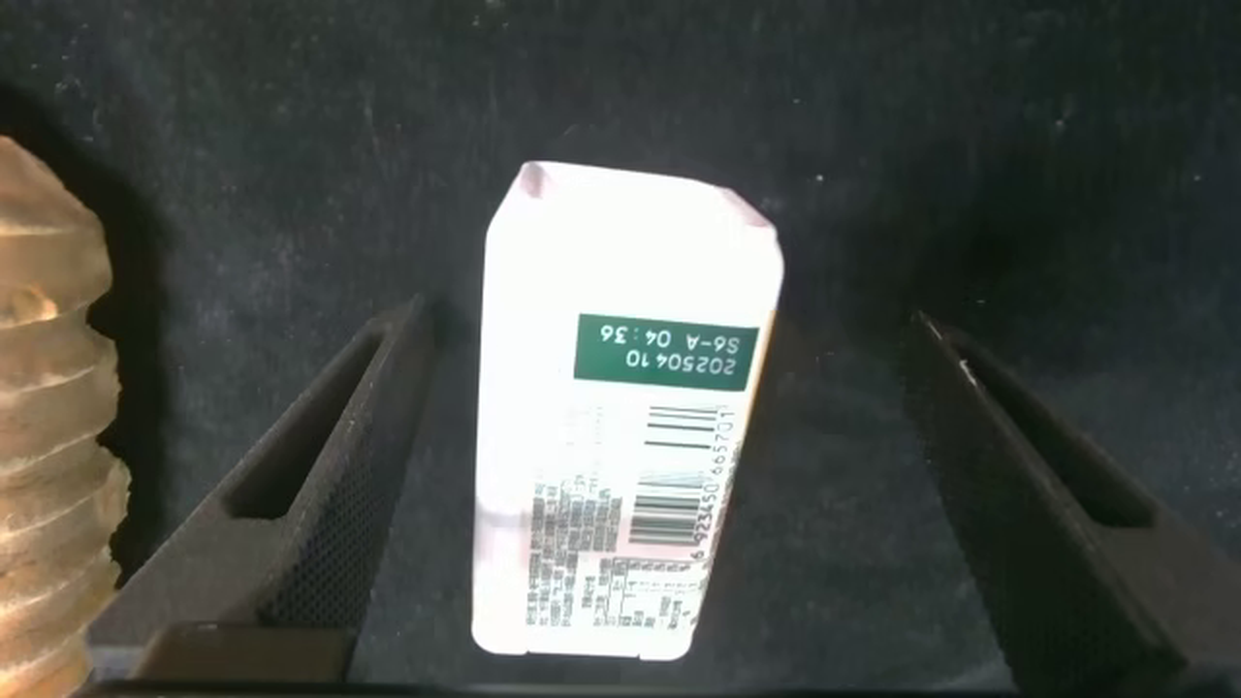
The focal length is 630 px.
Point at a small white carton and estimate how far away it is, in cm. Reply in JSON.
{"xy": [625, 439], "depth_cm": 9.1}
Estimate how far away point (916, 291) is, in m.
0.12
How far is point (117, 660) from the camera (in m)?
0.06
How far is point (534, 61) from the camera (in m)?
0.10
